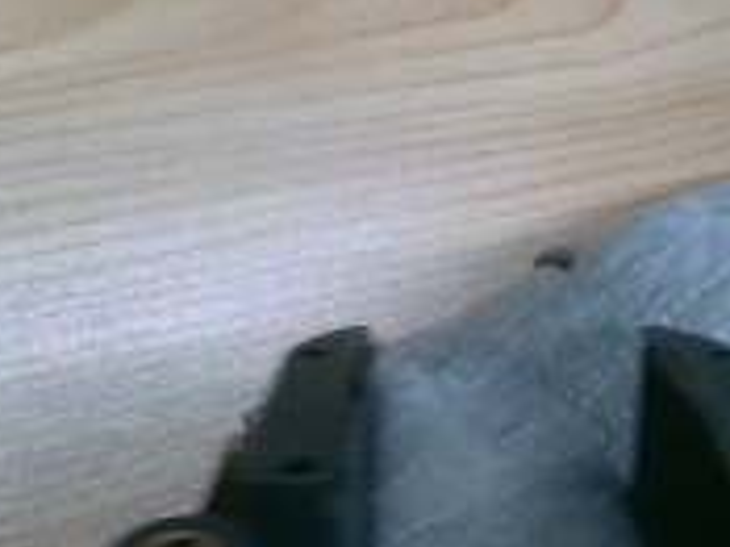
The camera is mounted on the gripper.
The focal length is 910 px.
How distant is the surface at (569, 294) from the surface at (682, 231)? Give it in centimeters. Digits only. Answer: 2.2
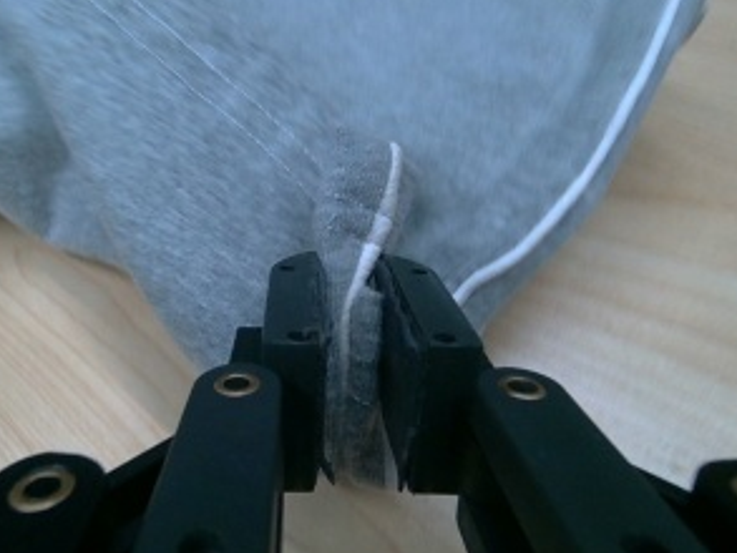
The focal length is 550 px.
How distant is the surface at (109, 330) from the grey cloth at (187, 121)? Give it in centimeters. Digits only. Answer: 6.3
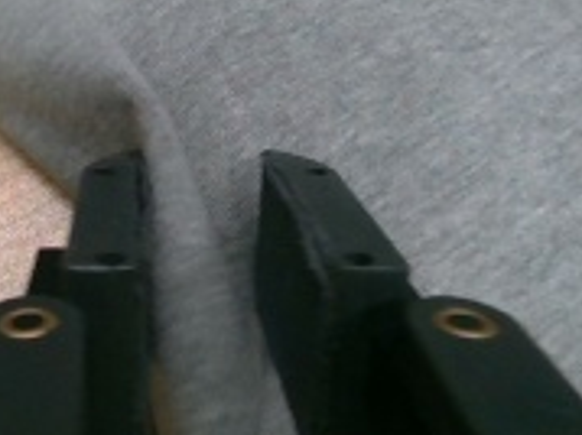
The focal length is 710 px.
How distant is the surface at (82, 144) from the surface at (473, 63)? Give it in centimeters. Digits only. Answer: 6.6
